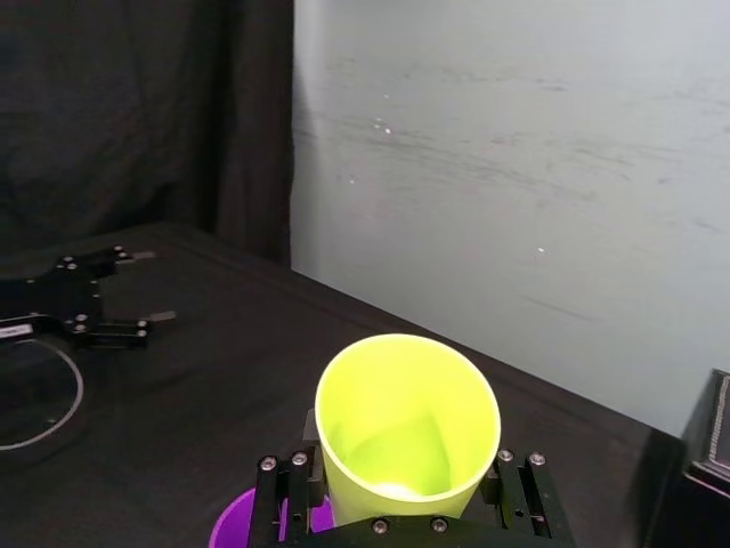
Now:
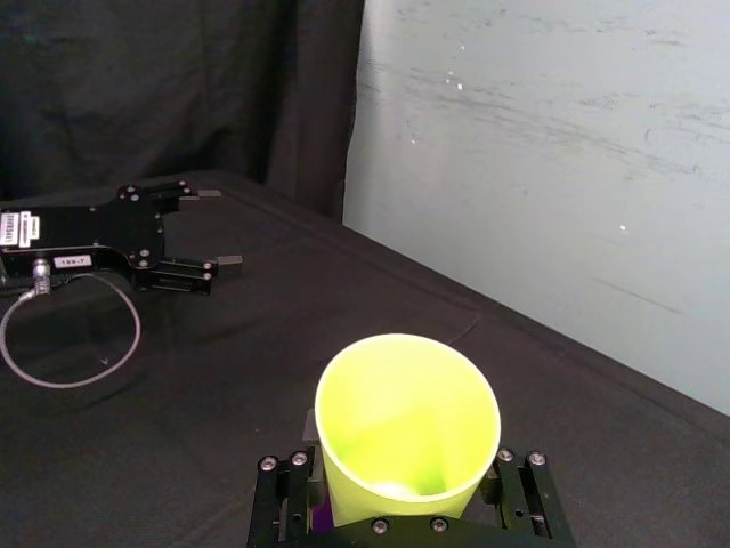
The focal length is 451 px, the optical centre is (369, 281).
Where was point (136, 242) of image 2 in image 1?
[73, 308]
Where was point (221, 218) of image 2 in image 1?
[169, 270]
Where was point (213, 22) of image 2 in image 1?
[151, 88]
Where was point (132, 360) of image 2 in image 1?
[77, 416]
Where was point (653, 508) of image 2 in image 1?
hidden
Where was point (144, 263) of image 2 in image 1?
[81, 326]
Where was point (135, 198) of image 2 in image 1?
[72, 266]
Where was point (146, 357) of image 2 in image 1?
[93, 412]
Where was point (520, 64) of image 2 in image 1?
[437, 110]
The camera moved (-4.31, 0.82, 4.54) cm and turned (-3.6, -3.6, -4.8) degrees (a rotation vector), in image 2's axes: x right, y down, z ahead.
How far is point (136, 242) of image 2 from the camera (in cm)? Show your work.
Same point in image 1: (73, 308)
Lens distortion: small
With the camera's turn undone = (73, 308) rotated by (3.6, 3.6, 4.8) degrees = (112, 256)
Parallax in x = 112 - 136 = -24 px
Pixels from centre = 112 - 369 = -257 px
Depth = (focal length * move right - pixels from centre * move ahead) / parallax = (451 * (-4.31) - (-257) * 4.54) / (-24) = (-1943.81 - (-1166.78)) / (-24) = -777.03 / (-24) = 32.4 cm
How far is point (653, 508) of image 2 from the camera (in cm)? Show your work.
Same point in image 1: hidden, so can't triangulate
Estimated depth ~ 30.3 cm
